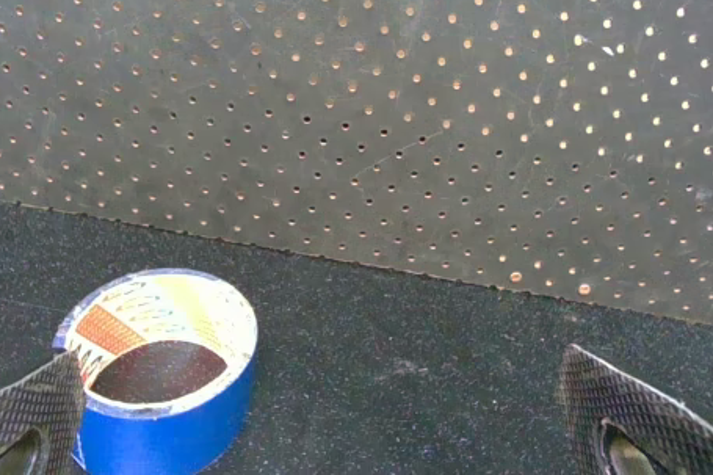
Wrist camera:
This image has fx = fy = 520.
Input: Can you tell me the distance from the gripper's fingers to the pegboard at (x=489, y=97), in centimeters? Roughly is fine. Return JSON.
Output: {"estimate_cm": 26}
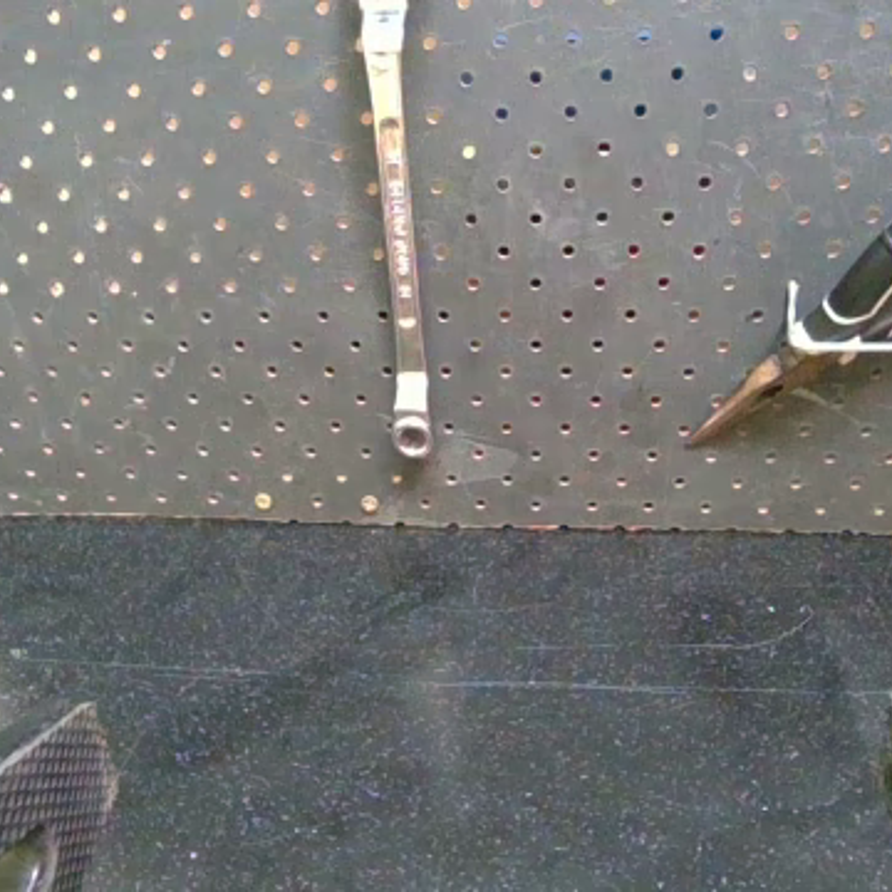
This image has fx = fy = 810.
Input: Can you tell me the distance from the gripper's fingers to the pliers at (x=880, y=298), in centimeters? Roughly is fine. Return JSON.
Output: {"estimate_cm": 26}
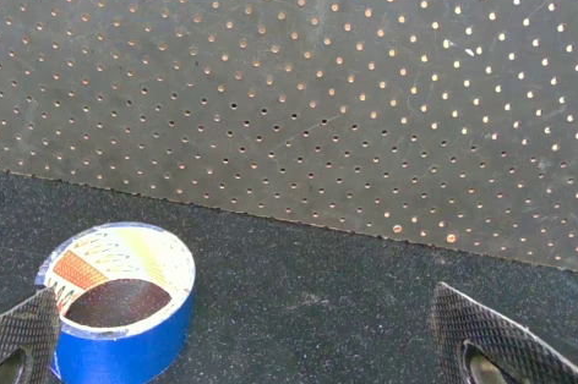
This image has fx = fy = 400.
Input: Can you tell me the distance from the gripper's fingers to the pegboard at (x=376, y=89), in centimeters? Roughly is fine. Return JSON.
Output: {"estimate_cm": 26}
